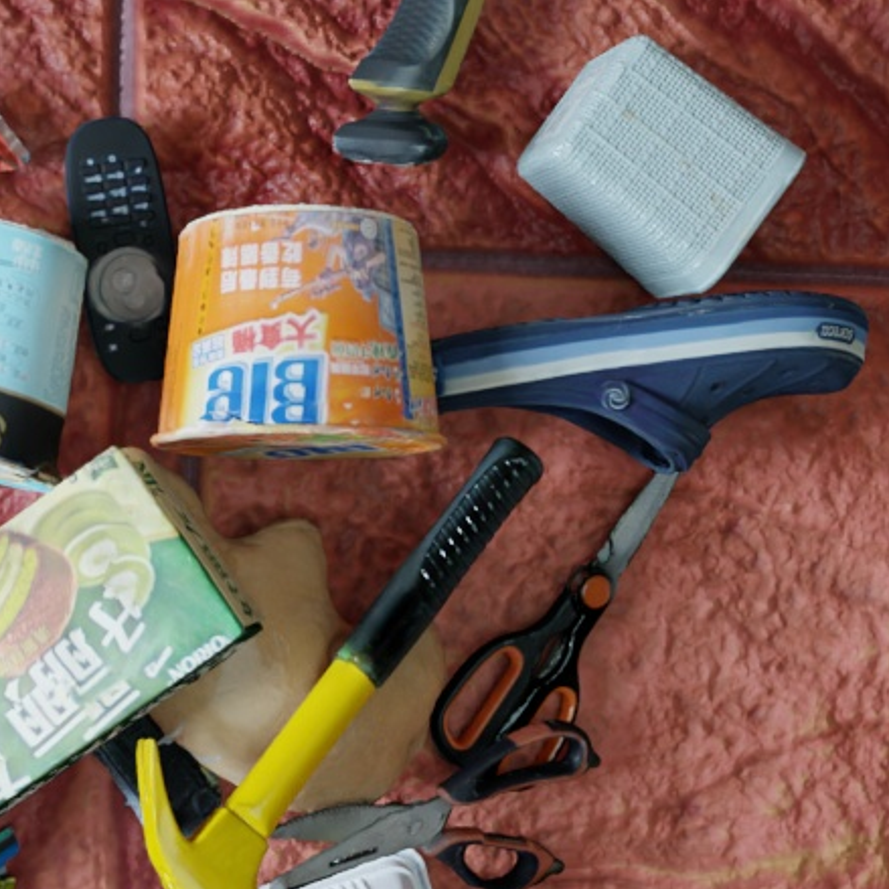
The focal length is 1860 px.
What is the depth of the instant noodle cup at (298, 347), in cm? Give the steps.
Edges: (167, 336), (430, 336)
Physical size across the line of sight ≈ 13.3 cm
Size in the image = 430 - 167 = 263 px
Distance from the camera = focal length * physical size / size in the image = 1860 * 13.3 / 263 = 94.1 cm
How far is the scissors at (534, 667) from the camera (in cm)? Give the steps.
Edges: (431, 720), (680, 477)
Physical size across the line of sight ≈ 19.8 cm
Size in the image = sqrt((680 - 431)^2 + (720 - 477)^2) = 348 px
Distance from the camera = focal length * physical size / size in the image = 1860 * 19.8 / 348 = 105.8 cm
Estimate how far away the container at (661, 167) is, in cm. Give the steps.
Edges: (561, 97), (751, 238)
Physical size across the line of sight ≈ 12.5 cm
Size in the image = sqrt((751 - 561)^2 + (238 - 97)^2) = 237 px
Distance from the camera = focal length * physical size / size in the image = 1860 * 12.5 / 237 = 98.1 cm
